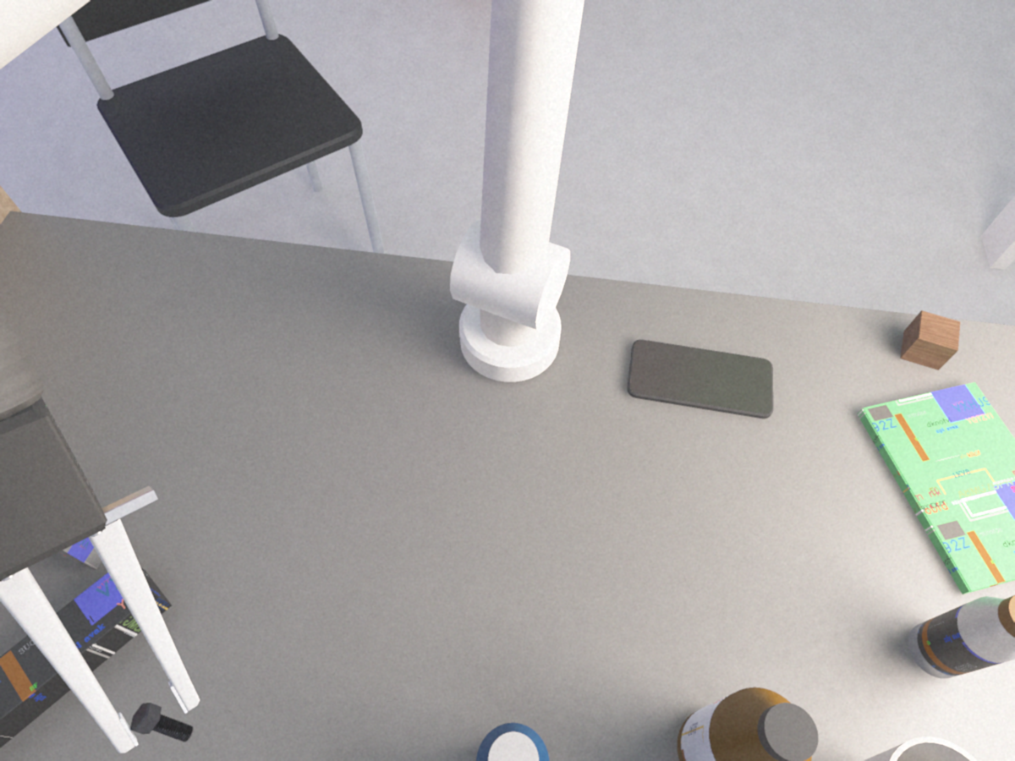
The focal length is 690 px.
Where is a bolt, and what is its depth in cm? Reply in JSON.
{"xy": [159, 723], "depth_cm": 34.1}
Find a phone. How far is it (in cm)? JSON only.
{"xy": [701, 379], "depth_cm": 69.7}
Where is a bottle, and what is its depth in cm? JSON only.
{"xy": [748, 730], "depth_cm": 41.5}
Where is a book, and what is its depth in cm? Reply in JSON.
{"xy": [954, 478], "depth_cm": 63.9}
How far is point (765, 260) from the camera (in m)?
1.848
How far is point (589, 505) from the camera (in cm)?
63.5
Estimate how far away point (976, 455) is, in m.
0.651
